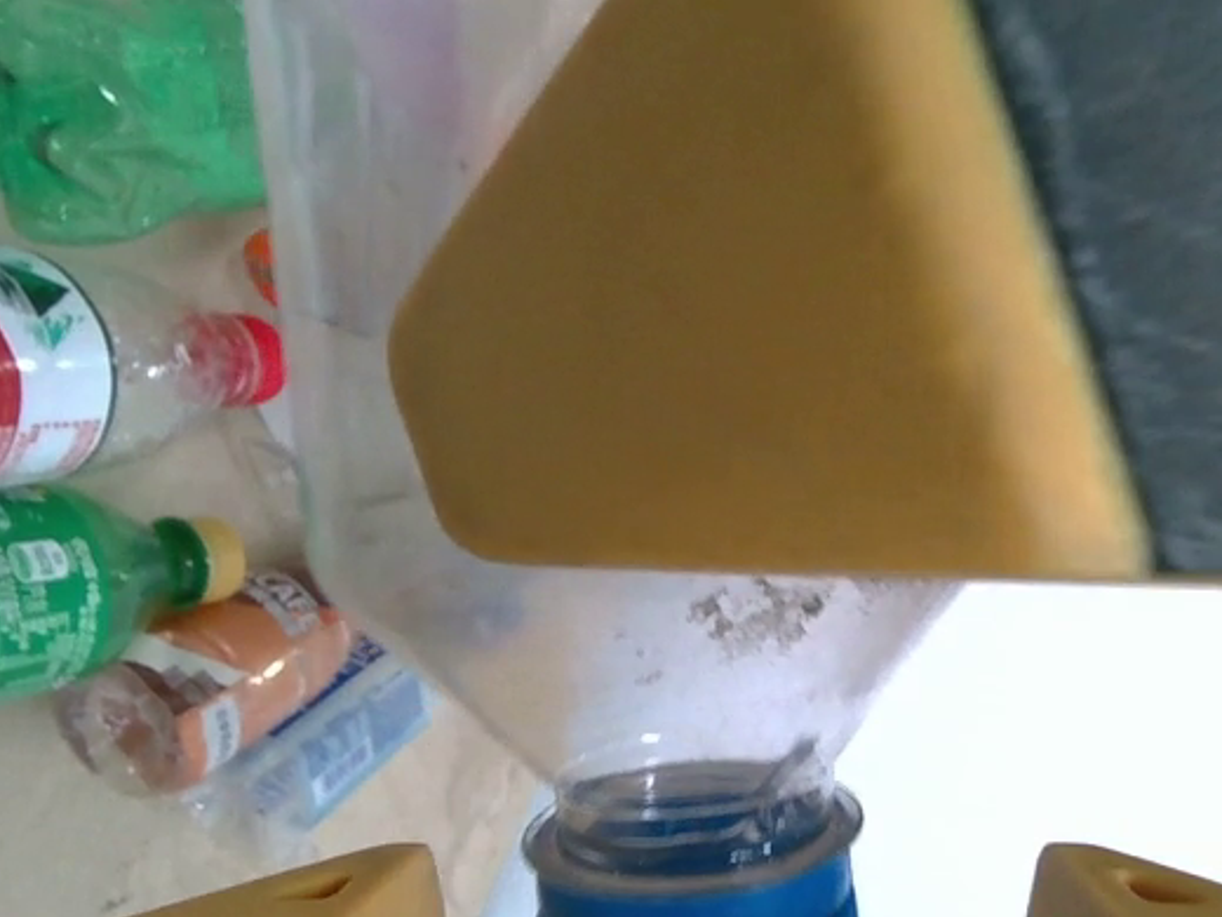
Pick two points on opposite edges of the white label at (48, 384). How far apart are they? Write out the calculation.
True size ≈ 5.6 cm
Opposite edges: (48, 262), (48, 478)
Apparent size = 478 - 262 = 216 px
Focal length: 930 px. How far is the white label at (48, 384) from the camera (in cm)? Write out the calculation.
Depth = focal length × true size / apparent size = 930 × 5.6 / 216 = 24.1 cm
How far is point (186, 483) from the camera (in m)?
0.35
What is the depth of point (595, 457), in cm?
4.4
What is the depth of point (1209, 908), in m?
0.07
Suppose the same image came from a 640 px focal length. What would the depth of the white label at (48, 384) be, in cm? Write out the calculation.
Depth = focal length × true size / apparent size = 640 × 5.6 / 216 = 16.6 cm
